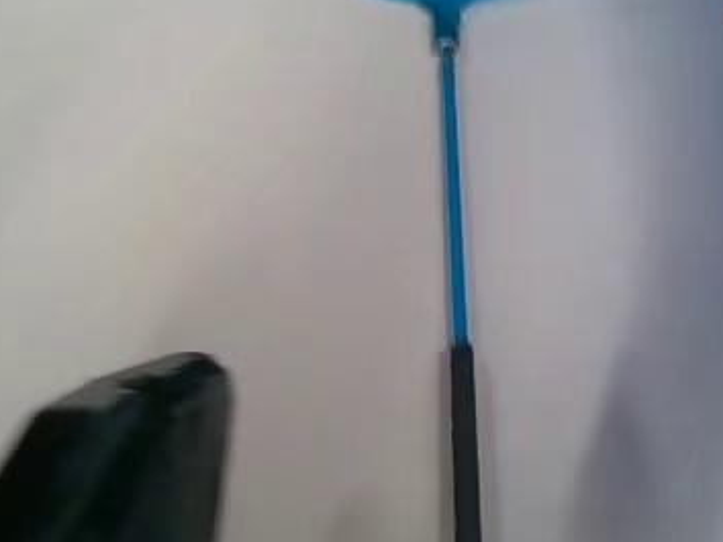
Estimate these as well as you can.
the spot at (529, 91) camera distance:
16 cm
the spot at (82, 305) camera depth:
15 cm
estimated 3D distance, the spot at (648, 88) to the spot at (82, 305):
12 cm
